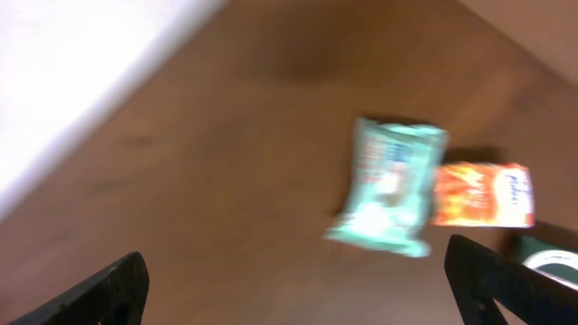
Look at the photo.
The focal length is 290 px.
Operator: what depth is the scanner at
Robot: I don't see the scanner anywhere in the frame.
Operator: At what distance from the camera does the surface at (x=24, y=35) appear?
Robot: About 26.5 centimeters from the camera.
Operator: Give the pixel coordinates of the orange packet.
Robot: (x=478, y=195)
